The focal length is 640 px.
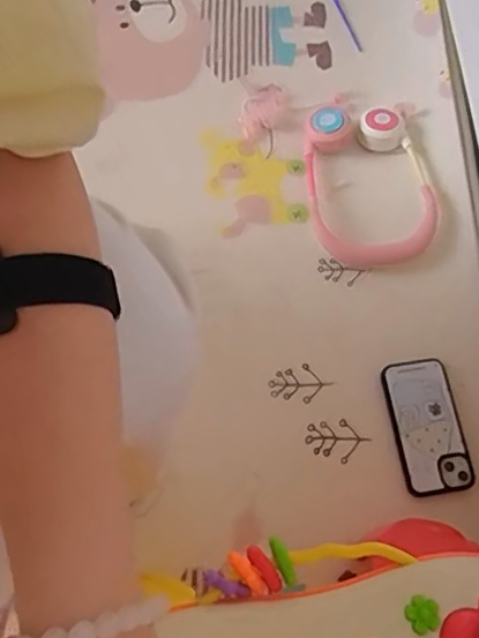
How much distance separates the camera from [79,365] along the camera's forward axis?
24.1cm

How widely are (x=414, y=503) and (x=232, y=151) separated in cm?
51.3

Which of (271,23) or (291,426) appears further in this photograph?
(271,23)

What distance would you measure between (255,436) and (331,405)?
0.093 metres

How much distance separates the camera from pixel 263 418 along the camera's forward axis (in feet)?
2.342

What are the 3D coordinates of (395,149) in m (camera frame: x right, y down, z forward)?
(0.210, -0.228, 0.848)

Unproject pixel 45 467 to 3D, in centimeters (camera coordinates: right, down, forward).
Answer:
(-6.7, 5.2, 22.8)

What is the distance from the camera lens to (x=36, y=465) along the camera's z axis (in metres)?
0.229

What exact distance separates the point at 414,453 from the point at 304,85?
0.541 m

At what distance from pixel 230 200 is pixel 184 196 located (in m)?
0.063

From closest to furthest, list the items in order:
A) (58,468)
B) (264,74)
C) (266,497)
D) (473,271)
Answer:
(58,468), (266,497), (473,271), (264,74)

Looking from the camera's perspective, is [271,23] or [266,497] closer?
[266,497]

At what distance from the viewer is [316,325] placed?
76.1 cm

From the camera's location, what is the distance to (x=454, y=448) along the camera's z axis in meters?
0.683

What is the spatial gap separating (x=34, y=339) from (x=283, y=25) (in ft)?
2.815

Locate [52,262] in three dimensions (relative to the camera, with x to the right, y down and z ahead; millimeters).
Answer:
(-71, -22, 252)

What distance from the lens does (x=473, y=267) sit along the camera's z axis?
76.6 cm

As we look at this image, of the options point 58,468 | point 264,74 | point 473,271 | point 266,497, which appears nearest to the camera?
point 58,468

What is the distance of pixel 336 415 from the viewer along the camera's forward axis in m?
0.712

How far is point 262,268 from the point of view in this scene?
0.799 meters

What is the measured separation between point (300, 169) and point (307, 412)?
333 millimetres

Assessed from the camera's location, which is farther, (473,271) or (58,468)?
(473,271)

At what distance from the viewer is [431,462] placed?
0.683 metres
